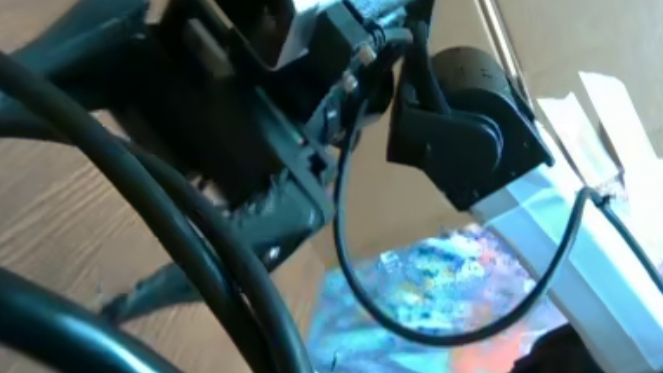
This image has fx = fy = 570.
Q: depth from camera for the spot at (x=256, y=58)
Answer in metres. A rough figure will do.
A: about 0.21 metres
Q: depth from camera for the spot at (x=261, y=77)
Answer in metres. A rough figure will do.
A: about 0.23 metres
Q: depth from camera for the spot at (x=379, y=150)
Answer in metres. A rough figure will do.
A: about 0.96 metres
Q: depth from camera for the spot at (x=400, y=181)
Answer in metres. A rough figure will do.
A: about 0.98 metres
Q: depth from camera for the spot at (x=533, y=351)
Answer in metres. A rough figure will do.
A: about 0.44 metres
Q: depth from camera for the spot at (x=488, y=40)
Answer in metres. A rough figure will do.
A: about 0.86 metres
